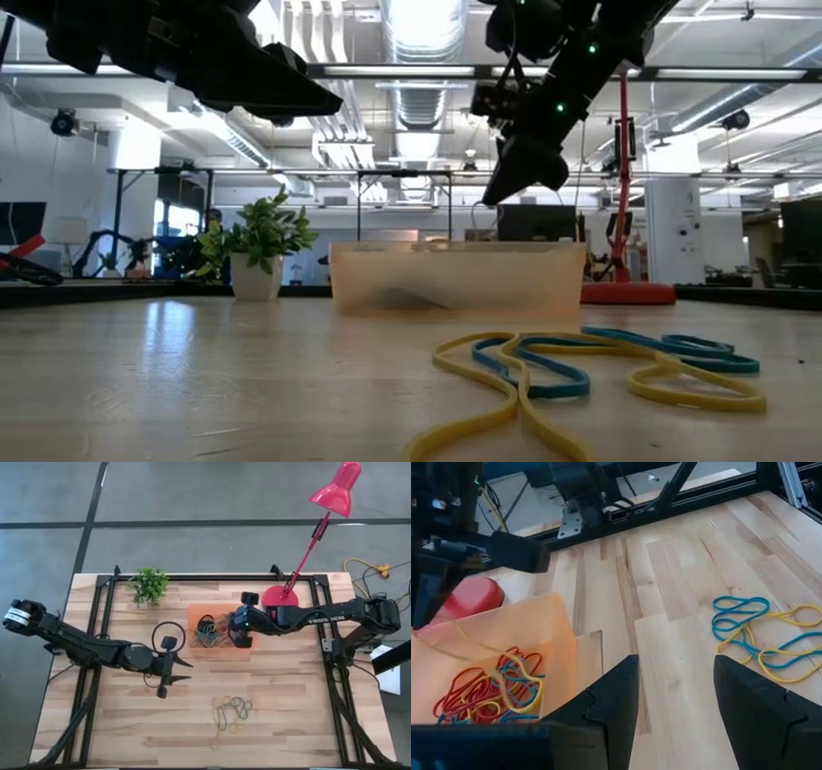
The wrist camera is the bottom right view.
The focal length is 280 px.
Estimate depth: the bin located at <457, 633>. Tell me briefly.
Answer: About 34.9cm.
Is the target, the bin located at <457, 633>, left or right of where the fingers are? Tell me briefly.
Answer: The bin located at <457, 633>? left.
